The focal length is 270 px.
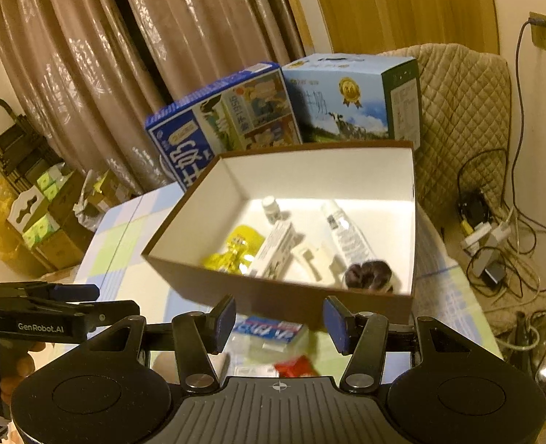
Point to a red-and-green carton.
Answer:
(296, 367)

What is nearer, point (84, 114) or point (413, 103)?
point (413, 103)

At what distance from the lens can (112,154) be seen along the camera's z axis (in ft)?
5.135

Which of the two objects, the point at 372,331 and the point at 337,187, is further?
the point at 337,187

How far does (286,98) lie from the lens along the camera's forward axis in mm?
510

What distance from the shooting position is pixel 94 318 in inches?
6.01

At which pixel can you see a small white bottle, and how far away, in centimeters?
[272, 208], 45.8 centimeters

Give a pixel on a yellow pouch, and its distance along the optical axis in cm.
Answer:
[240, 246], 44.1 cm

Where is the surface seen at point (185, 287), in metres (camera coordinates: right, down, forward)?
(-0.127, 0.093, 0.372)

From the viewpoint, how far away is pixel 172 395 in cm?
5.1

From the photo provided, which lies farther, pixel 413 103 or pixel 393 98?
pixel 413 103

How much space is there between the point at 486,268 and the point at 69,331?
0.785 m

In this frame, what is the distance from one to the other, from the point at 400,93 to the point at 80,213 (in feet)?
4.401

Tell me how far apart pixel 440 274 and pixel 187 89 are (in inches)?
59.04

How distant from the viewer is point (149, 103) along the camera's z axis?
52.82 inches

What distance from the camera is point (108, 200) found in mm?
1104

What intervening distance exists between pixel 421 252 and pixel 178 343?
366mm

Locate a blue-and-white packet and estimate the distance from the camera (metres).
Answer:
(267, 328), 0.303 metres

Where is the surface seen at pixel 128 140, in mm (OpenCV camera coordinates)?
(-940, -535, 1550)

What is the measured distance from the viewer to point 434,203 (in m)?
0.701

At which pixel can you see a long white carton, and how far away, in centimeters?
(276, 250), 38.8 centimeters

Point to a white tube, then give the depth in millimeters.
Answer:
(347, 235), 396 millimeters

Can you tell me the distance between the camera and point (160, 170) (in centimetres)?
172.2
